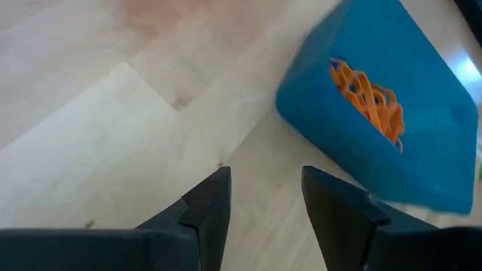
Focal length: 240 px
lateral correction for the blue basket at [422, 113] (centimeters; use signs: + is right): +19.1
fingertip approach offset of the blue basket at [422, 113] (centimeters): 17.0
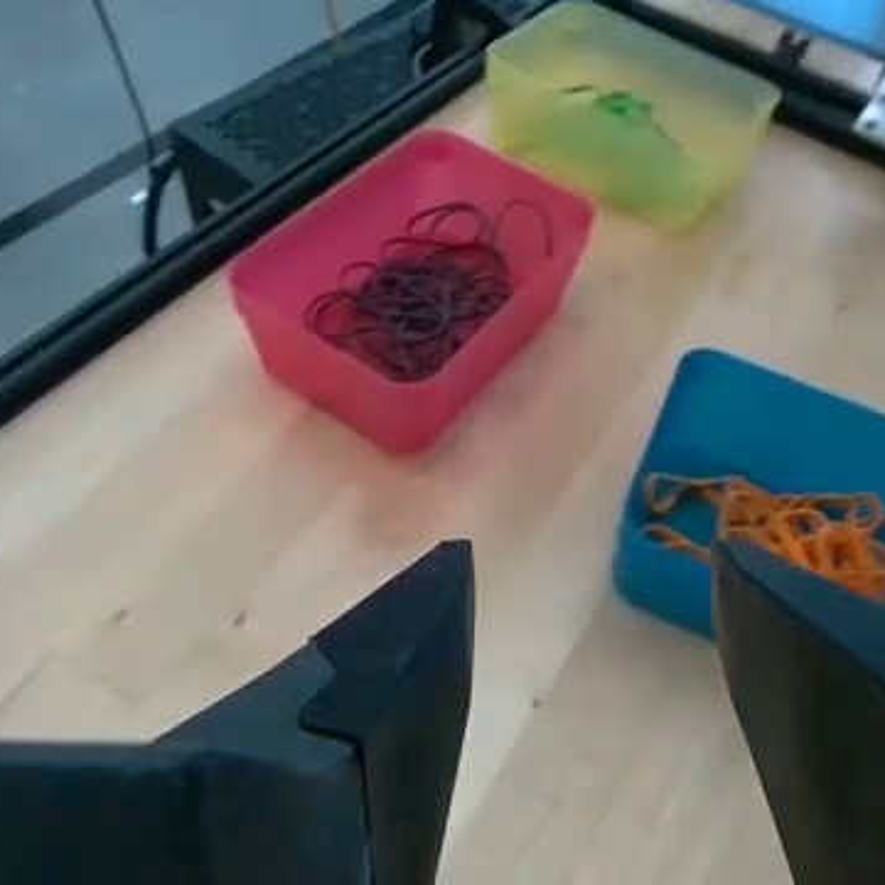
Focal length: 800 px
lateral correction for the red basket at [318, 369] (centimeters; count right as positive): -11.2
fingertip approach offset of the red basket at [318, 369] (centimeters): 28.9
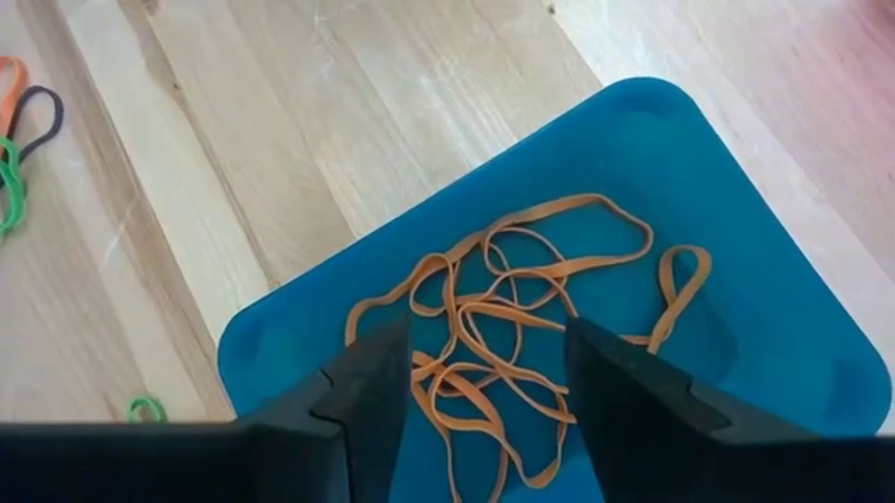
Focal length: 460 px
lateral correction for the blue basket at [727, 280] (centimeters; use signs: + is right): +10.2
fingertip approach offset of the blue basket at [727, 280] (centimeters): 7.1
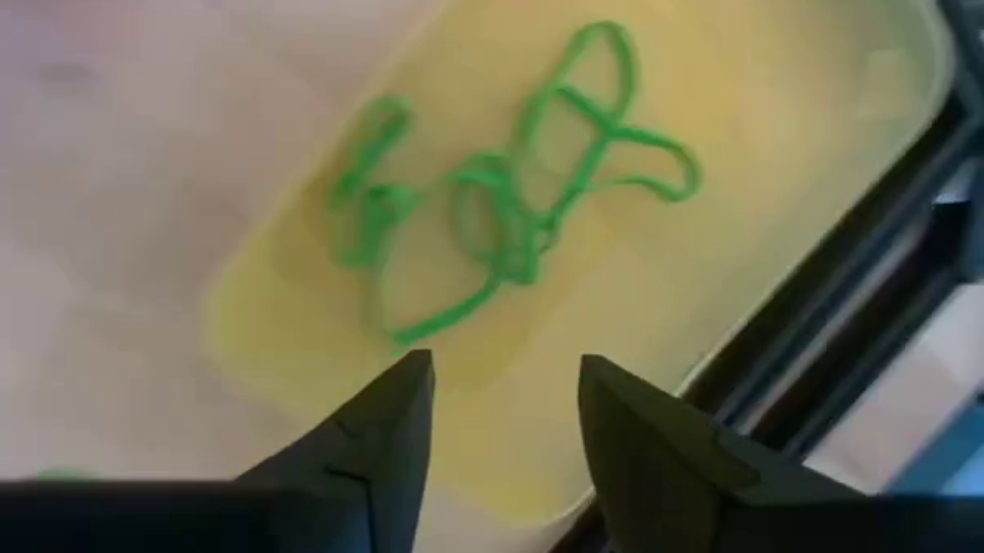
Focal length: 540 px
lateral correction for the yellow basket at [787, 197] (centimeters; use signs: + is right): +13.2
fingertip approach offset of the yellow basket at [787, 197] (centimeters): 13.6
